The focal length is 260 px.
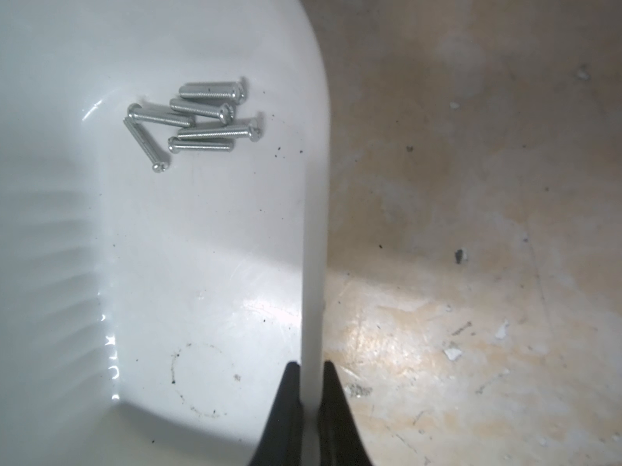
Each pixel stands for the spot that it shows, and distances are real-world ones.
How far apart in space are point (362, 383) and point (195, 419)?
4.28 inches

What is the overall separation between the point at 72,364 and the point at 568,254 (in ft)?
0.838

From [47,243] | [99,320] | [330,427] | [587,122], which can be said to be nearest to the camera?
[330,427]

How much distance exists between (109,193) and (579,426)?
0.848 feet

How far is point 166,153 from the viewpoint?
0.134 meters

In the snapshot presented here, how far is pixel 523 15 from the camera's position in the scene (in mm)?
105

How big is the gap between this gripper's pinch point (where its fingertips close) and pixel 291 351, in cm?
5.9

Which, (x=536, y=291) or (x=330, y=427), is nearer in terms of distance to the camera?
(x=330, y=427)

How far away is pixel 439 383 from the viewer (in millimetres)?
134

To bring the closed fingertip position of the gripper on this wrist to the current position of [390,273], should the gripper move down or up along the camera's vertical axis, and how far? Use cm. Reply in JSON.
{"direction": "up", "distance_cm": 3.2}

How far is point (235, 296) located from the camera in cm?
14.6

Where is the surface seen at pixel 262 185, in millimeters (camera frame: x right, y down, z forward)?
(-25, -23, 134)

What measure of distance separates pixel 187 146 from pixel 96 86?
0.053 m

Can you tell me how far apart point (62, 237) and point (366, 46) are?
180 mm

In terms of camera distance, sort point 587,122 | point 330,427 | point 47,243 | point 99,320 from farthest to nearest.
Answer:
point 99,320
point 47,243
point 587,122
point 330,427

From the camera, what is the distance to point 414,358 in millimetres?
134

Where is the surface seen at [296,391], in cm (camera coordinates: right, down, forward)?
(-0.4, 4.3, 7.6)

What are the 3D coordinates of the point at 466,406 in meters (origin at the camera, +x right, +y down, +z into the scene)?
(0.076, 0.080, 0.134)

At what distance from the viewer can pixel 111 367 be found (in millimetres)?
157

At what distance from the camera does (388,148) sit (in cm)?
11.9

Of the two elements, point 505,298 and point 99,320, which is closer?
point 505,298

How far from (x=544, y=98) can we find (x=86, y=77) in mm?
205

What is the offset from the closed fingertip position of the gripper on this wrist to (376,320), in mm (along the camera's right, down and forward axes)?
(37, -9, 38)

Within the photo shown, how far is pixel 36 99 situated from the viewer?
11.5 centimetres

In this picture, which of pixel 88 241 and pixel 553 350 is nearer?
pixel 553 350

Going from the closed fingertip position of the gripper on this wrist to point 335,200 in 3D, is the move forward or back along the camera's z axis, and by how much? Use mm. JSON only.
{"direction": "forward", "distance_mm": 30}

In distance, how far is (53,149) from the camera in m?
0.127
